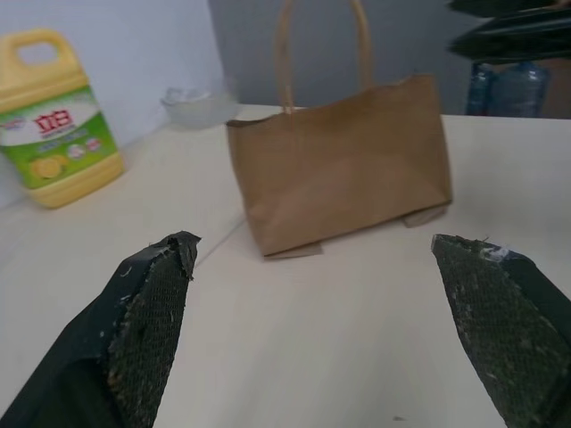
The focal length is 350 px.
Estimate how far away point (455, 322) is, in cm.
9.2
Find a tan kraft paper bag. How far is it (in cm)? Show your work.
Position in the image: (348, 165)
Edge pixels: (229, 143), (434, 88)
Size in the image = √((434 − 229)² + (143 − 88)²) = 212 px
Physical size ≈ 19.1 cm
Depth = focal length × physical size ÷ size in the image = 350 × 19.1 ÷ 212 = 31.5 cm
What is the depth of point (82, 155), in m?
0.507
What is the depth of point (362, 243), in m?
0.344
